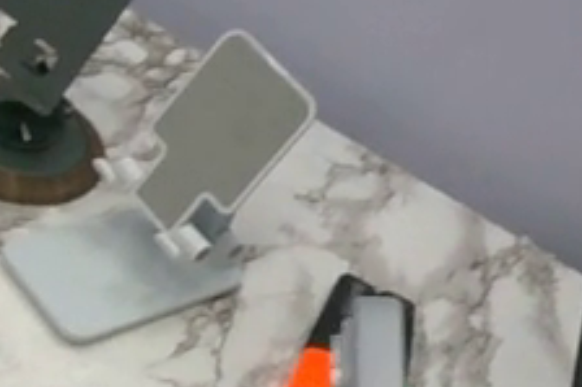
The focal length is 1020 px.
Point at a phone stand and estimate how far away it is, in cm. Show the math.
Position in the image: (110, 271)
Endpoints: (55, 325), (306, 90)
Size in pixels = √((306 − 55)² + (325 − 90)²) = 344 px
Physical size ≈ 15.7 cm
Depth = focal length × physical size / size in pixels = 1020 × 15.7 / 344 = 46.6 cm
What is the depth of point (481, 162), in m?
0.721
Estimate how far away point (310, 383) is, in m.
0.500
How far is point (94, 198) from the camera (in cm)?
53.7
